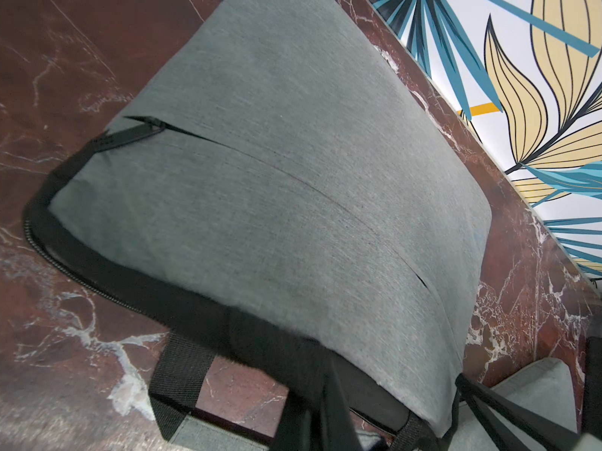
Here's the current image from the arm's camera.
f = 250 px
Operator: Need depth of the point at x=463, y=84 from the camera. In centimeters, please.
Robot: 37.6 cm
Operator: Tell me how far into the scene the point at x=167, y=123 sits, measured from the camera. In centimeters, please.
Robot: 15.6 cm
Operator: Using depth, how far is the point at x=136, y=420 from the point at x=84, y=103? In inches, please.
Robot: 8.4 in
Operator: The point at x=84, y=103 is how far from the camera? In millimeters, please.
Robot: 187 mm
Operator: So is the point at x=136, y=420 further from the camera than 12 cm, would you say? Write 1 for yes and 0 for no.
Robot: 1
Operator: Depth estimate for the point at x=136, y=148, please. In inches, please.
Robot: 5.6 in
